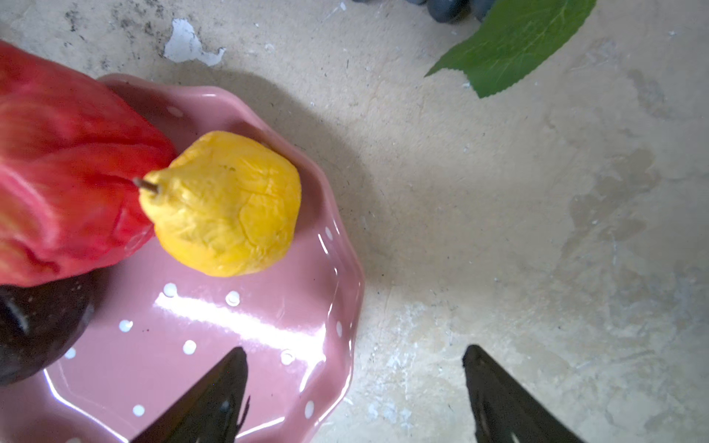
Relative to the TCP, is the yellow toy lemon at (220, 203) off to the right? No
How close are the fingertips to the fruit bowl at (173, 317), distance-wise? 4 inches
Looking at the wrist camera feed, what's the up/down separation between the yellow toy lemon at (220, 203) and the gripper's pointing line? 2 inches up
